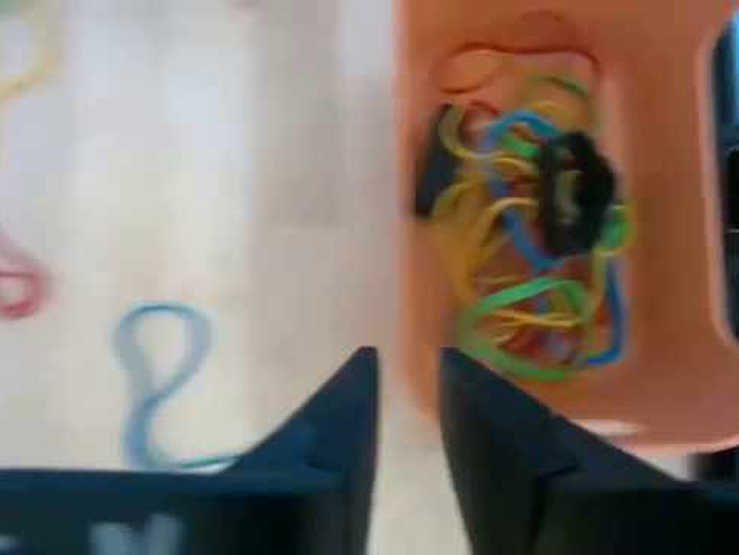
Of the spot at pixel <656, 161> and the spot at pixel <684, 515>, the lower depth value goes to the spot at pixel <684, 515>.
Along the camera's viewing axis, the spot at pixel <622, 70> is 10.3 inches out.
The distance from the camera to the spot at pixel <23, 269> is 9.6 inches.
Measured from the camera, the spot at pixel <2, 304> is 9.5 inches away.
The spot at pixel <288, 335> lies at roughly 9.9 inches from the camera.
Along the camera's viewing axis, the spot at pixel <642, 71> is 10.0 inches out.
